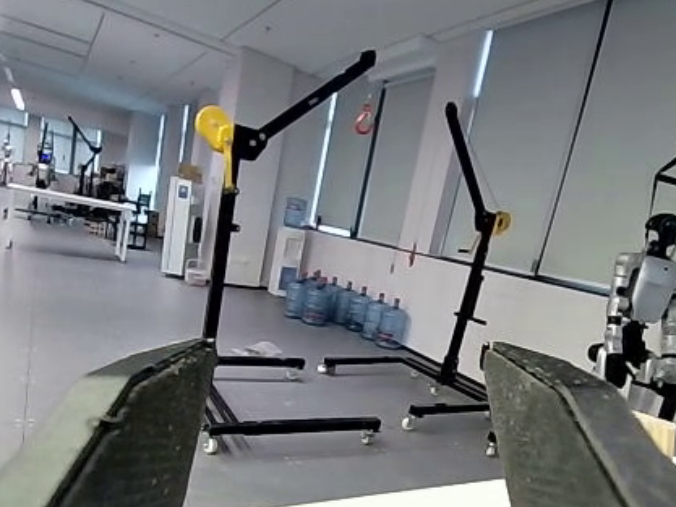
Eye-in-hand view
**Range to the surface at (193, 431)?**
9.3 cm

**Estimate the camera's range to the surface at (566, 446).**
6.4 cm

**Is the surface at (65, 454) more distant from the camera than 9 cm? (Y/N)**
N

**So how far is the surface at (545, 431) from the surface at (65, 454)?**
6.5 cm

**Along the viewing direction, how far away is the surface at (162, 402)?**
7.7 cm

**Give the depth of the surface at (545, 431) relative to the camera.**
7.0 cm

**Distance from the surface at (513, 370) to the surface at (193, 431)?**
6.1 cm

